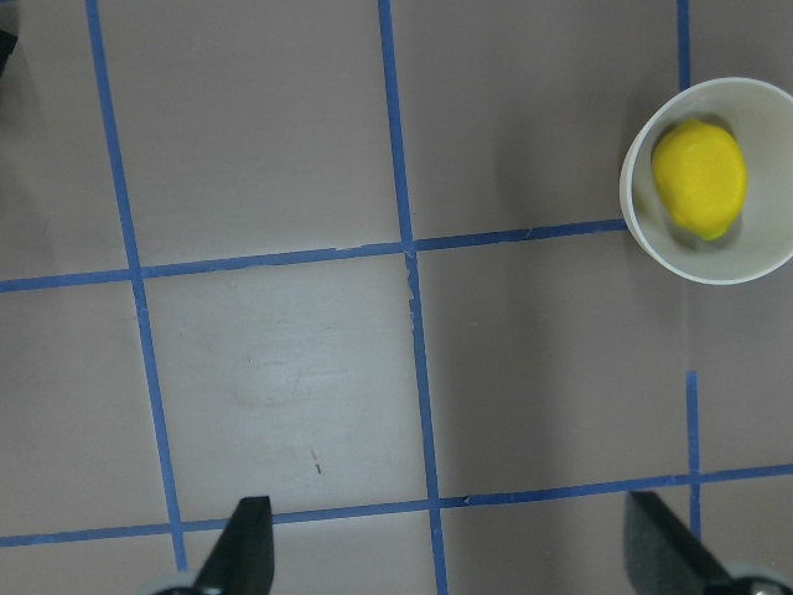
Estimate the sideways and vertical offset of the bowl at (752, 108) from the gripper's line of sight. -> Right 254 mm; up 171 mm
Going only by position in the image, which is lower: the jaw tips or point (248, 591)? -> Point (248, 591)
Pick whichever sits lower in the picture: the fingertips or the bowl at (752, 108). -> The fingertips
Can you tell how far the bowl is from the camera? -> 437 mm
